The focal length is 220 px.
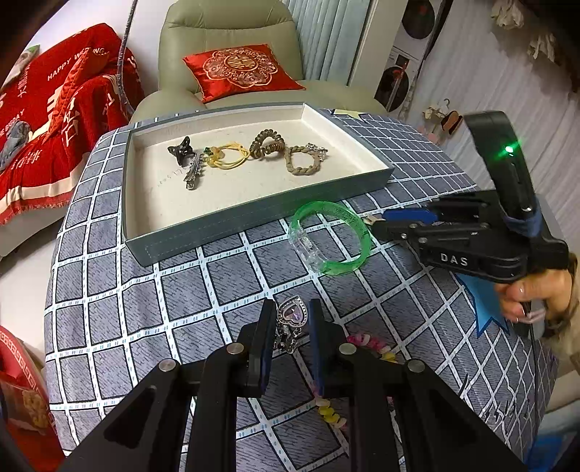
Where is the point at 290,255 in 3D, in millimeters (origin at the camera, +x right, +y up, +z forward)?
(-2, -6, 185)

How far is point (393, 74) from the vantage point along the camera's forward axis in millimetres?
1177

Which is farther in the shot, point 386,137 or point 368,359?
point 386,137

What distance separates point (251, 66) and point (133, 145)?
2.425 ft

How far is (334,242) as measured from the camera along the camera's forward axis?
0.202m

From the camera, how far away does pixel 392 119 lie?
507 millimetres

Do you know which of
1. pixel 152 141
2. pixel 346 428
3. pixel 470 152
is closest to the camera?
pixel 346 428

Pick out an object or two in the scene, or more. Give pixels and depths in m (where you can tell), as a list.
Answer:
- braided tie (301, 162)
- bangle (365, 240)
- heart-shaped purple-stone clip (292, 314): 0.127 m
- coil tie (268, 143)
- yellow tie (228, 156)
- tray (254, 218): 0.185 m

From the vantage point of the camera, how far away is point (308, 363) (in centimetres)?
13.7

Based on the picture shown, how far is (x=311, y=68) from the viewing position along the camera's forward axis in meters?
0.998

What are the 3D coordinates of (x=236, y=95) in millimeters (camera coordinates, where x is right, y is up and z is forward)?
(-200, 544, 645)

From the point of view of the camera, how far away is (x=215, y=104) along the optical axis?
1.992 feet

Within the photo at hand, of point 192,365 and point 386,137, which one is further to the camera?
point 386,137

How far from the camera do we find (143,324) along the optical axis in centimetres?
12.7

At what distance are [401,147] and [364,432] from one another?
0.472 meters

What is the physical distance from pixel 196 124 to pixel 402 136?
1.431ft

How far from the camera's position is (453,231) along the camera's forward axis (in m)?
0.132

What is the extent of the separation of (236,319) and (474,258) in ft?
0.537
